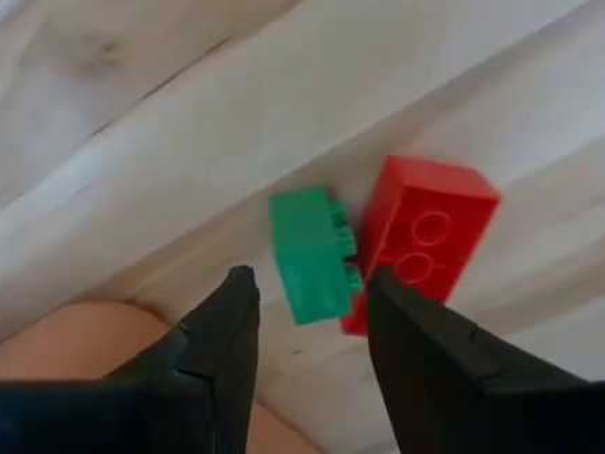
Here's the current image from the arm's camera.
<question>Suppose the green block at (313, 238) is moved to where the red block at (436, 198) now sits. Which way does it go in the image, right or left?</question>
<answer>right</answer>
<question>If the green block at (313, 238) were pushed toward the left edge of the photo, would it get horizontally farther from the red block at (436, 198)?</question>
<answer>yes</answer>
